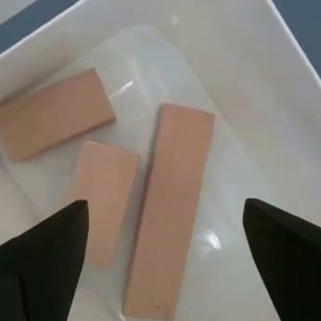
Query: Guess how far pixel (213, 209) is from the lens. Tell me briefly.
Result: Depth: 19.5 cm.
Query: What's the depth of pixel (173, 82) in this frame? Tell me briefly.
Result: It's about 18.5 cm away.
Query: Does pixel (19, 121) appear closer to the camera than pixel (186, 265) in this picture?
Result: yep
